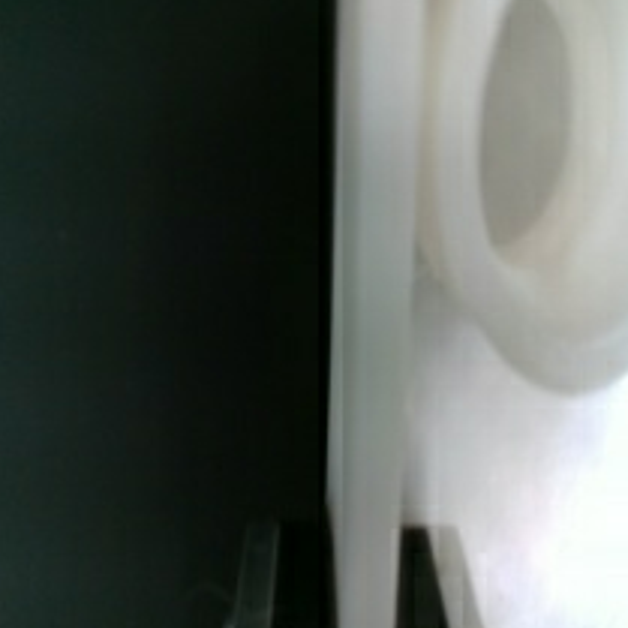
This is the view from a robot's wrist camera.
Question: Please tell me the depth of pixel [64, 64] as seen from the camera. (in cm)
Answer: Its depth is about 10 centimetres.

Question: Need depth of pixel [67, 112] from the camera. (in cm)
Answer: Around 10 centimetres.

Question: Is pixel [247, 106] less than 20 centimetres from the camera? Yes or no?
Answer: Yes

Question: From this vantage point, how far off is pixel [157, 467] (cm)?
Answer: About 11 centimetres from the camera.

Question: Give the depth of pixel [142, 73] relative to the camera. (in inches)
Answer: Estimated at 4 inches.

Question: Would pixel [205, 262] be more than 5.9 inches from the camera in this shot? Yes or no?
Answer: No

